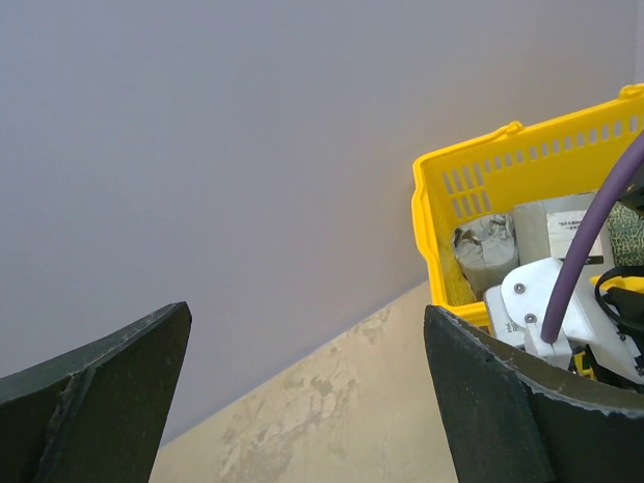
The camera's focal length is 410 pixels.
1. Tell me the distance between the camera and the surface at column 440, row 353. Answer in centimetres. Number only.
12.6
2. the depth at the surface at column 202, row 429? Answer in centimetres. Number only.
71.0
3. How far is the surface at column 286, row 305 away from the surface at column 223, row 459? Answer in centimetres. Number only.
26.5
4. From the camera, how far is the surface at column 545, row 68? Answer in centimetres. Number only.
66.0
